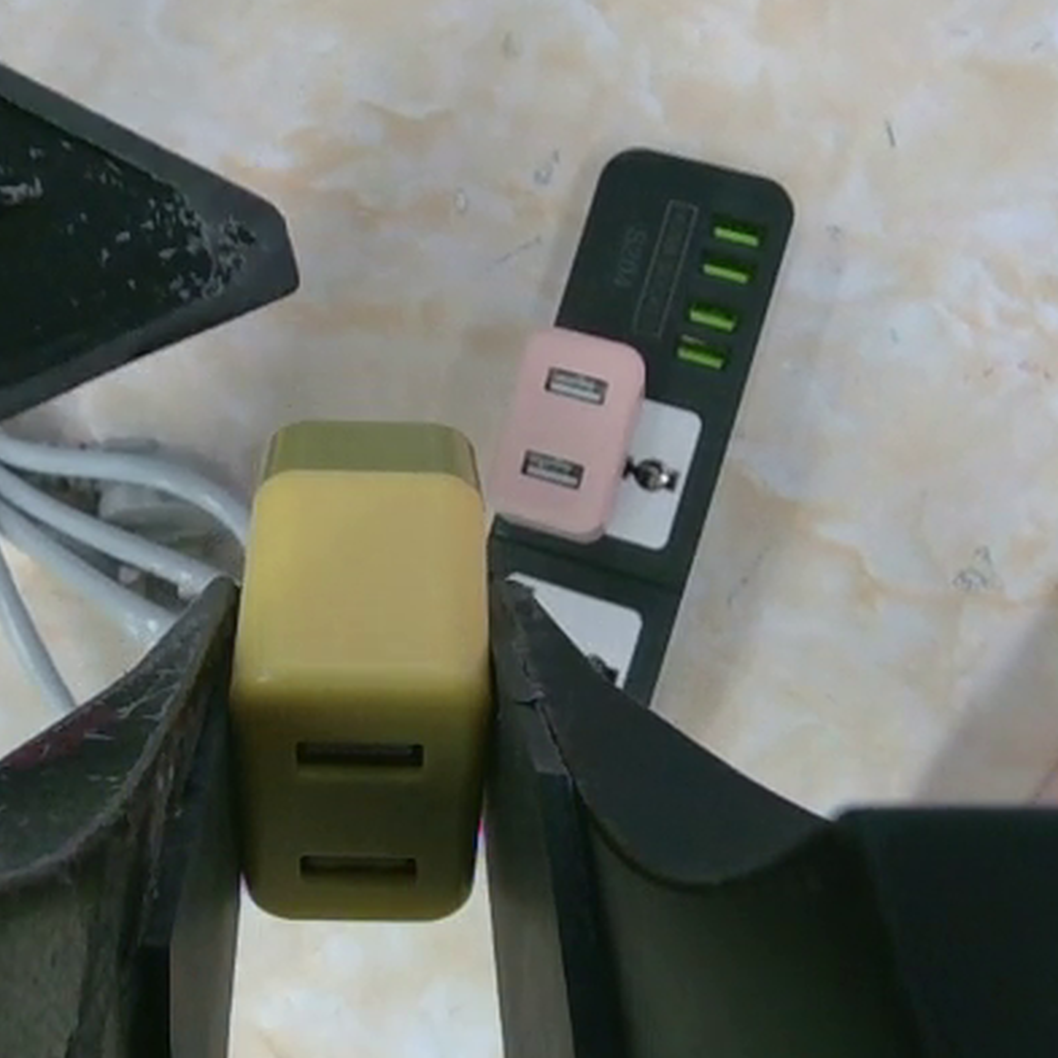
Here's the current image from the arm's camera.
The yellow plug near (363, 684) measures 1.0in across.
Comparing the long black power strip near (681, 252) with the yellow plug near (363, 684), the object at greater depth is the long black power strip.
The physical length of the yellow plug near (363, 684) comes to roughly 2.2in.
